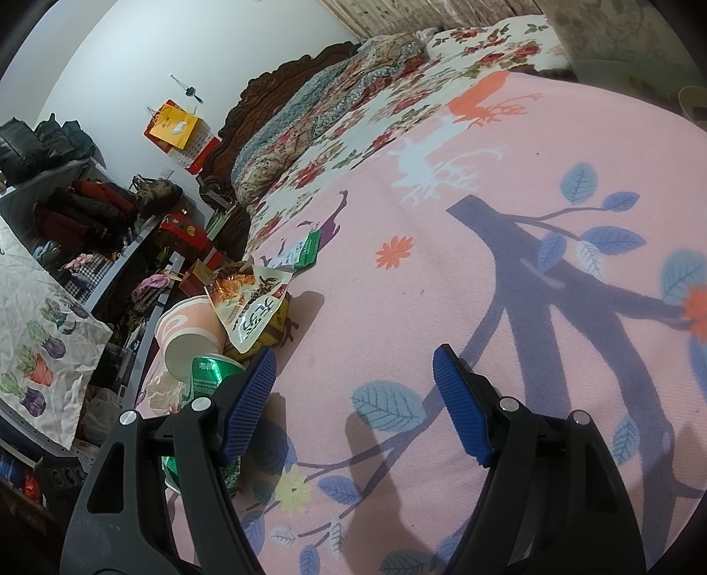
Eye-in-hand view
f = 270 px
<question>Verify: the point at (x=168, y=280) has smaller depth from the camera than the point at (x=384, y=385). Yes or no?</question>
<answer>no</answer>
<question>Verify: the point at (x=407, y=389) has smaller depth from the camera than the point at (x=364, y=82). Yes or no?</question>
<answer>yes</answer>
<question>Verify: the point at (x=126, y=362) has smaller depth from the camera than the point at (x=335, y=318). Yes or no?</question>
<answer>no</answer>
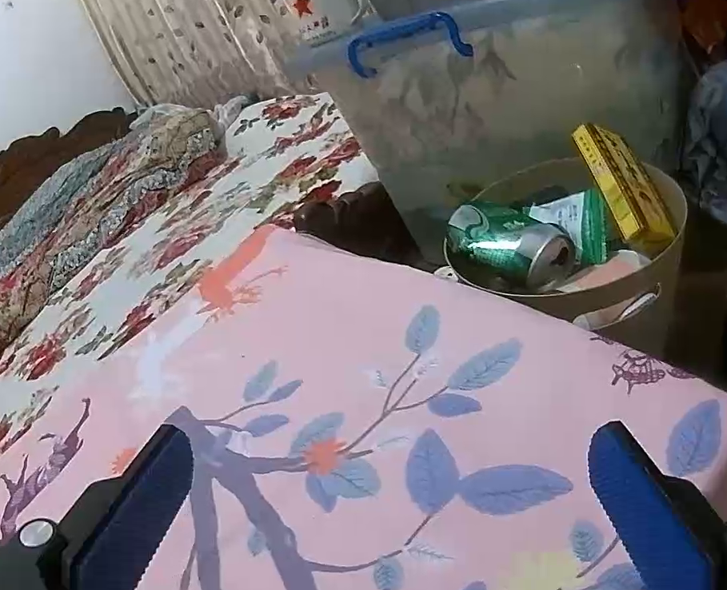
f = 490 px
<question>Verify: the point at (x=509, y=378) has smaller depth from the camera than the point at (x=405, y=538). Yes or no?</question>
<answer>no</answer>
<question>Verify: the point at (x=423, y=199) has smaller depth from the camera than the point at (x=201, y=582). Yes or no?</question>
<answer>no</answer>
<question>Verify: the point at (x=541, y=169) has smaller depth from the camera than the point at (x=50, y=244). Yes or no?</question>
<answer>yes</answer>
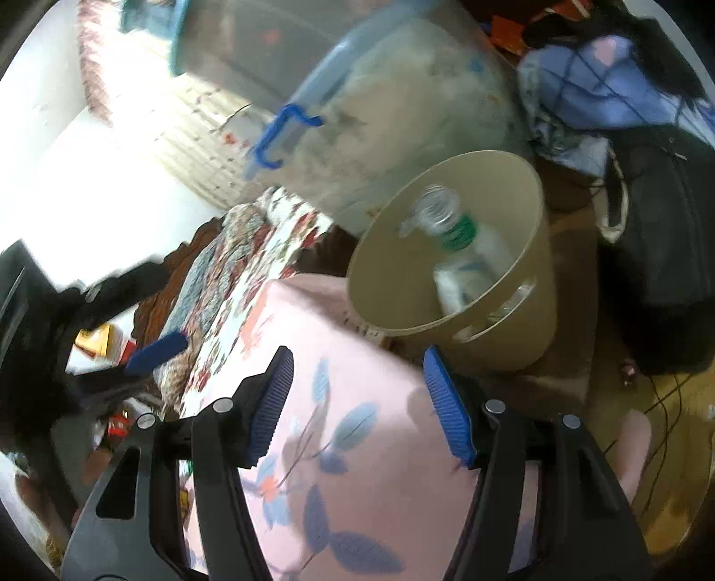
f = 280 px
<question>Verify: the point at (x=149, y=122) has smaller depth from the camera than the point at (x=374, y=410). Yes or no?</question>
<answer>no</answer>
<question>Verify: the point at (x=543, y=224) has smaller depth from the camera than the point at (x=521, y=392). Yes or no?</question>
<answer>yes</answer>
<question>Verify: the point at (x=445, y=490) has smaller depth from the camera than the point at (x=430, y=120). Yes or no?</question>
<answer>yes</answer>
